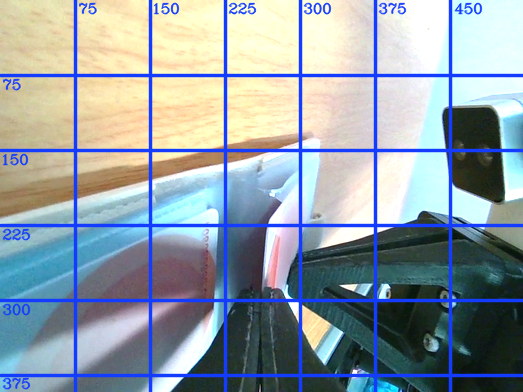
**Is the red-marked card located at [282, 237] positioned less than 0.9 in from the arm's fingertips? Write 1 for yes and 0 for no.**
0

